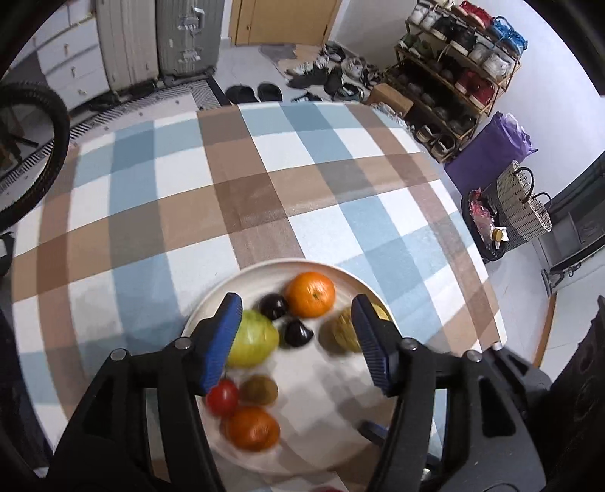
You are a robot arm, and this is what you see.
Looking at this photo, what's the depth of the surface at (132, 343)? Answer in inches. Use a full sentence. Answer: The surface at (132, 343) is at a depth of 6.2 inches.
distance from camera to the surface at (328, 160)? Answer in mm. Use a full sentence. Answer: The surface at (328, 160) sits 301 millimeters from the camera.
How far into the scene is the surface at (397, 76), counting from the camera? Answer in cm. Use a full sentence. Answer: In camera coordinates, the surface at (397, 76) has a depth of 111.9 centimeters.
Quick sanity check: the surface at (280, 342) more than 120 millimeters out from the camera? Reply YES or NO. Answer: YES
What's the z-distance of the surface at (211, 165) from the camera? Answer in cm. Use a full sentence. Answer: The range from the camera to the surface at (211, 165) is 25.5 centimeters.
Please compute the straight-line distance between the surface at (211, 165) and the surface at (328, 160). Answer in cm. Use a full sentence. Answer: Going straight from the surface at (211, 165) to the surface at (328, 160) covers 15.3 centimeters.
